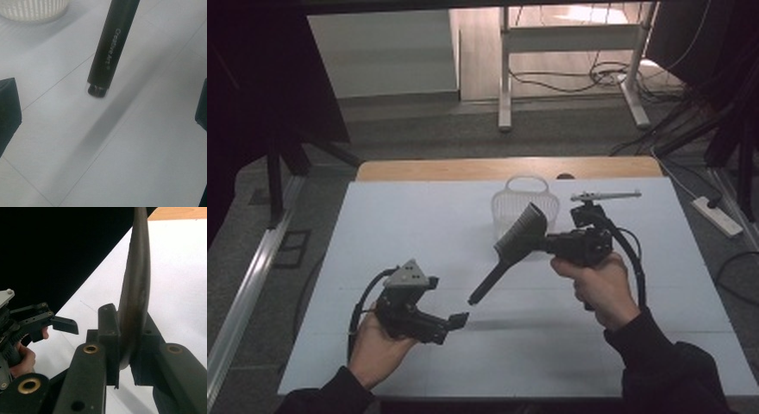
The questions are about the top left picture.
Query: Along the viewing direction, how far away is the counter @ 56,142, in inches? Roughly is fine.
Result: Somewhere near 7 inches.
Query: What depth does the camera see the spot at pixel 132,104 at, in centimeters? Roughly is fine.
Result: Roughly 24 centimeters from the viewpoint.
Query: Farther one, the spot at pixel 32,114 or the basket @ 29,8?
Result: The basket @ 29,8, it's more distant.
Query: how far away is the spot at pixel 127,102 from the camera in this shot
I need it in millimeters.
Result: 235 millimeters or so.
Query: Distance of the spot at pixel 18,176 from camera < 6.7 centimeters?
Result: no
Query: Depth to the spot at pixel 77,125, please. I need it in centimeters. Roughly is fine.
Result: It's roughly 20 centimeters from the lens.
